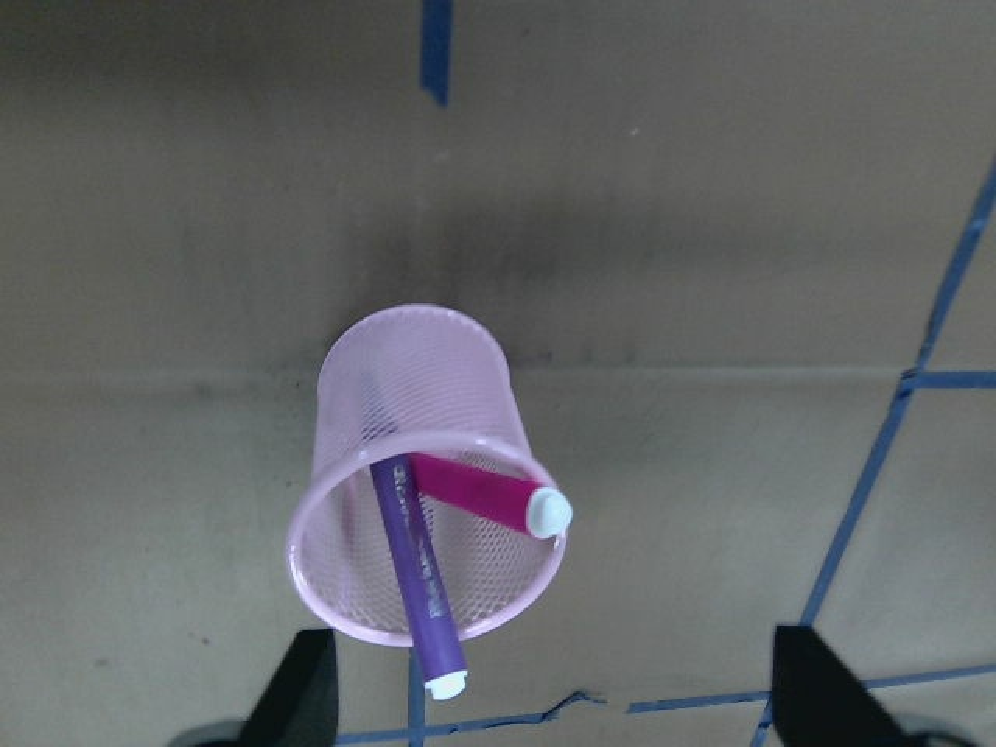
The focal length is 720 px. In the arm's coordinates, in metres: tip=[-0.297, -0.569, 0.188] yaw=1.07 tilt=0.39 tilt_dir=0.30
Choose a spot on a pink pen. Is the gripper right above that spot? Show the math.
Pink pen: pixel (534, 509)
Where the gripper would land: (463, 458)
Gap right in the image ≈ 0.014 m
Gap up in the image ≈ -0.003 m
Image right, in the arm's axes = (cos(yaw), sin(yaw)) = (cos(1.07), sin(1.07)) = (0.480, 0.877)
Image up, in the arm's axes = (-sin(yaw), cos(yaw)) = (-0.877, 0.480)
Move = gap right × image right + gap up × image up = 0.014 × (0.480, 0.877) + (-0.003) × (-0.877, 0.480) = (0.009, 0.011) m
New position = tip + move = (-0.297, -0.569) + (0.009, 0.011) = (-0.288, -0.558) m
Length of the move = √(0.009² + 0.011²) = 0.014 m
Lined up (within 0.02 m)? 0.014 < 0.02, so yes
